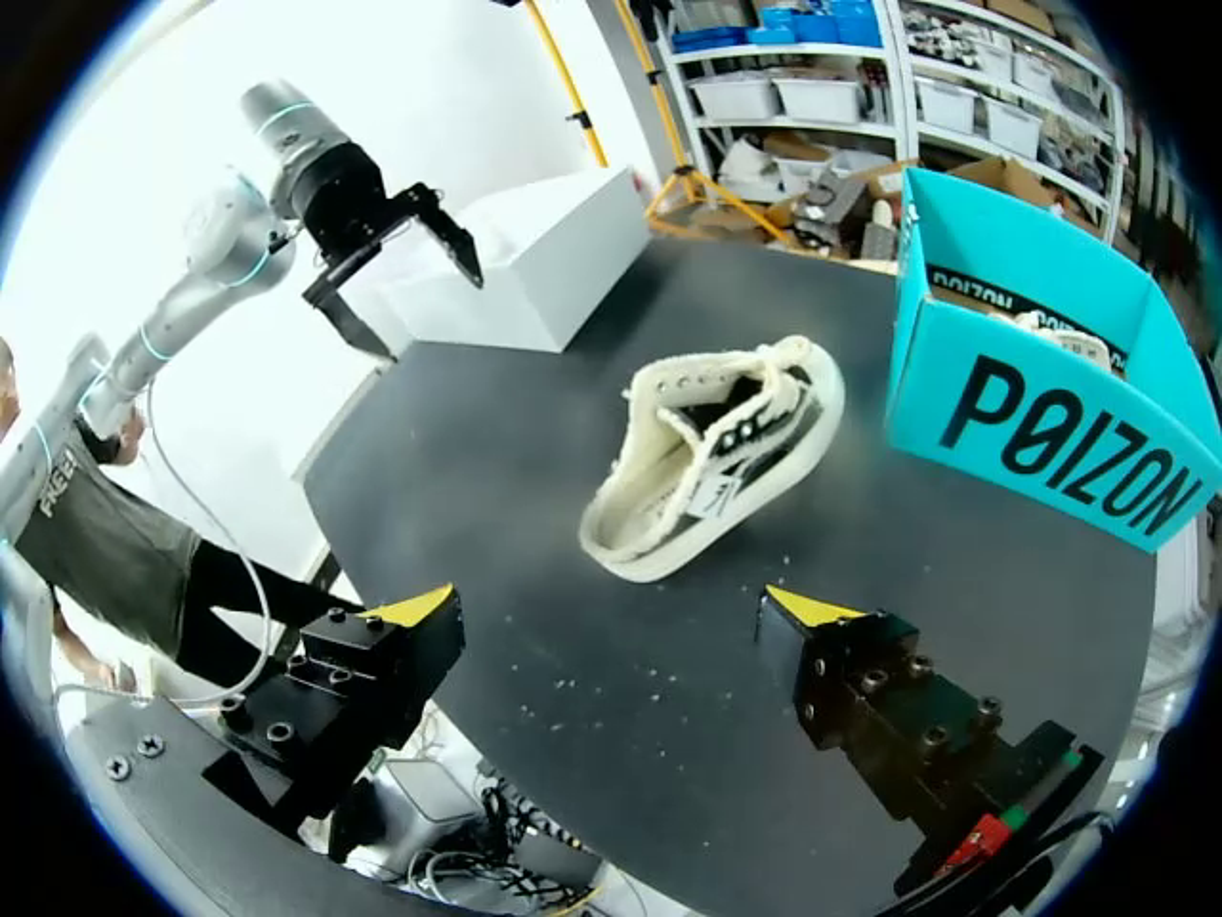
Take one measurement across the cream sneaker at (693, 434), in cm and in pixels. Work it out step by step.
Actual size ≈ 13.8 cm
Edges: (643, 366), (751, 514)
Size in pixels = √((751 − 643)² + (514 − 366)²) = 183 px
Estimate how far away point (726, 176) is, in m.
2.073
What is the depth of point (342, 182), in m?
0.179
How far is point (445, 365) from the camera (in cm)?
59.6
